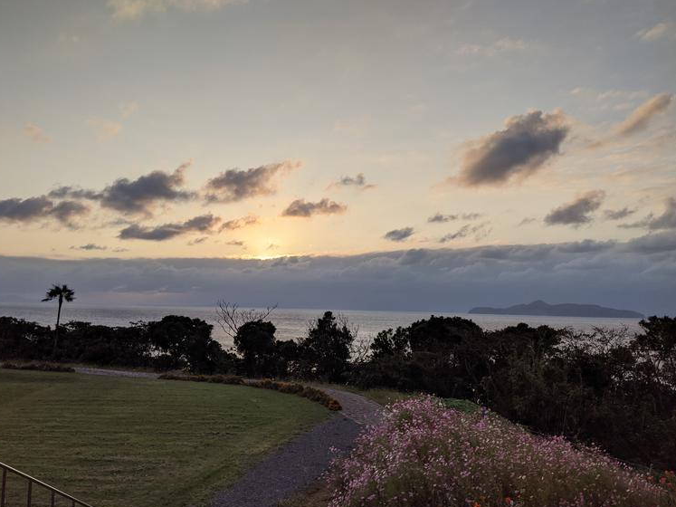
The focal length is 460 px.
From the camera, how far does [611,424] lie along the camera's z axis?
17776mm

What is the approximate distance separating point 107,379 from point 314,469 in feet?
56.0

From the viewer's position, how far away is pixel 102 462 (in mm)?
11091

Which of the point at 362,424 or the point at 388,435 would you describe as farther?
the point at 362,424

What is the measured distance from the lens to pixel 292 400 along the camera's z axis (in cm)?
2030

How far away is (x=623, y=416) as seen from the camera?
18.0 metres

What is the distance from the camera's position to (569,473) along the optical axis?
7.17m

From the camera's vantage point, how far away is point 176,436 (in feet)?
44.7

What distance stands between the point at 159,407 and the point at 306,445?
7227 millimetres

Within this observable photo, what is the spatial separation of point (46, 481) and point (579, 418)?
1722cm

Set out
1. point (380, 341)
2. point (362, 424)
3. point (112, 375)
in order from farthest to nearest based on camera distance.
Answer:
1. point (380, 341)
2. point (112, 375)
3. point (362, 424)

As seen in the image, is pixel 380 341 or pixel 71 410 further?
pixel 380 341

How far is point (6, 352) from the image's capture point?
3569 centimetres

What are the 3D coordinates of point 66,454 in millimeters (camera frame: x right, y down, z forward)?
(-6840, 5084, 11498)

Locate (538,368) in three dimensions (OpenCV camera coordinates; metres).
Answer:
(7.71, 4.42, 17.67)

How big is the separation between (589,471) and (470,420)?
3.19 metres

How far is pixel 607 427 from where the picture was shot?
17806 millimetres

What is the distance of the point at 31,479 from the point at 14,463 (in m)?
7.70

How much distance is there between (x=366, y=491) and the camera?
26.1ft

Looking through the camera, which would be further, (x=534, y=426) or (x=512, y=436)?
(x=534, y=426)

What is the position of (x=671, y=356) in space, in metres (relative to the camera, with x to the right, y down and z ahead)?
(15.89, 4.93, 22.01)

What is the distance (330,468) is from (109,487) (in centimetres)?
500

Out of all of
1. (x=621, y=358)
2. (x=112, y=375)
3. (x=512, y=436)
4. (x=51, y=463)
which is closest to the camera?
(x=512, y=436)
